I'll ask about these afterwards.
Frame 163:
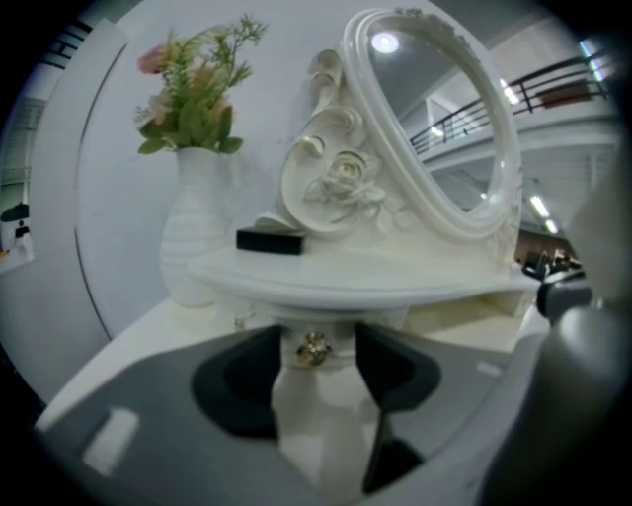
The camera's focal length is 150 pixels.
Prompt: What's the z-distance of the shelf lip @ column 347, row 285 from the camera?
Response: 9.0 centimeters

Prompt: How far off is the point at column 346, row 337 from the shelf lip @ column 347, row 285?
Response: 4.5 centimeters

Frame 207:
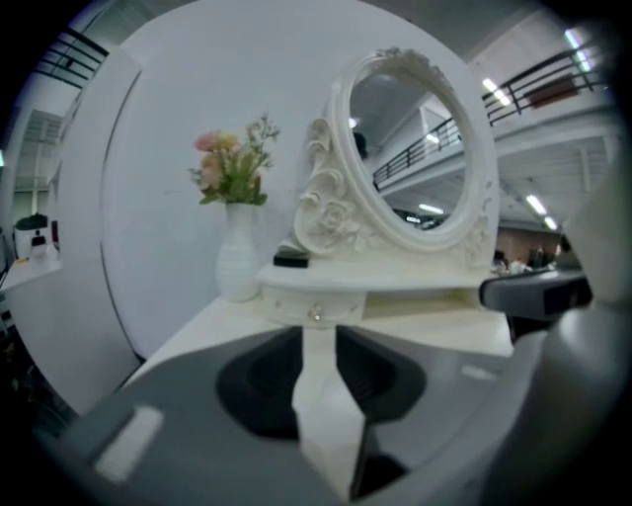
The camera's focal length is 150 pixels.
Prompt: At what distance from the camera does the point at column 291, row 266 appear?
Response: 25.7 centimeters

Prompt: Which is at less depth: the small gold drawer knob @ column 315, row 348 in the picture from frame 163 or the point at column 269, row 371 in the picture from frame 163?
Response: the point at column 269, row 371 in the picture from frame 163

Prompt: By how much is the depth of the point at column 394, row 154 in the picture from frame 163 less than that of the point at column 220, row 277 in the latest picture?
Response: 9.6 centimeters

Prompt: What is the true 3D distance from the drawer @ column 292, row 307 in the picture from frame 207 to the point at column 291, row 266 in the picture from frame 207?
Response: 7.0 centimeters

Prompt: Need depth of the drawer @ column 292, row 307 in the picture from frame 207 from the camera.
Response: 22.4 centimeters

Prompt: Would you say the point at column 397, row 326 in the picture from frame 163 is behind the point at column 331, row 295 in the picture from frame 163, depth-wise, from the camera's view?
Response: yes

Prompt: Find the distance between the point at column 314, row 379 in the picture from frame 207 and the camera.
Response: 14.0 centimeters

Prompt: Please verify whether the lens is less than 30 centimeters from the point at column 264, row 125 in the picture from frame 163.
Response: yes

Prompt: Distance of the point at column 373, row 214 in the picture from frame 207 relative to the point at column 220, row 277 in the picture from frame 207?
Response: 34.4 centimeters

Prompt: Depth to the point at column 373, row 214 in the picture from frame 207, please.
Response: 30.9 centimeters

